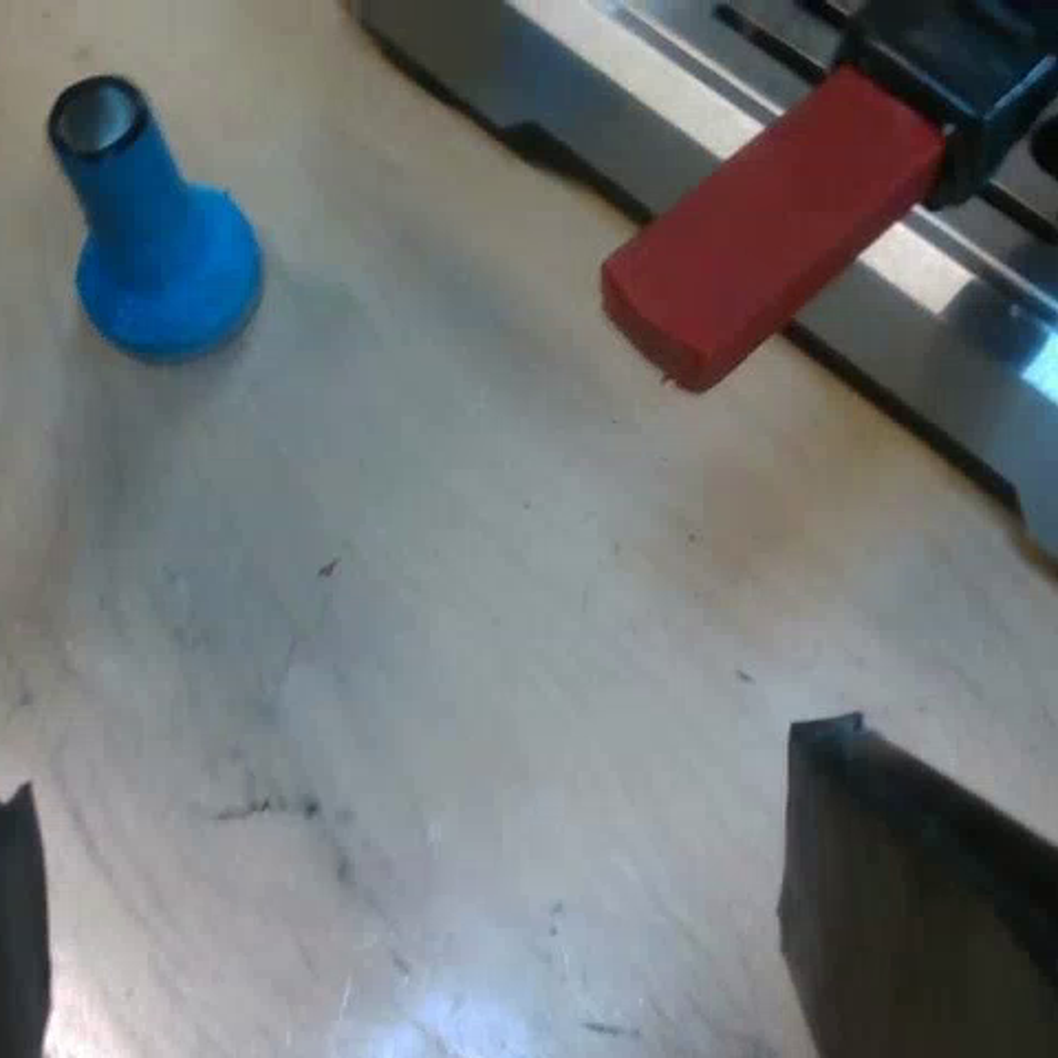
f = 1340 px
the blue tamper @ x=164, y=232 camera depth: 34 centimetres
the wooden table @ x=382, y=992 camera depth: 30 centimetres
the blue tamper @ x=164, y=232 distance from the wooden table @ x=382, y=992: 19 centimetres
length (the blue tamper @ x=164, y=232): 7 centimetres
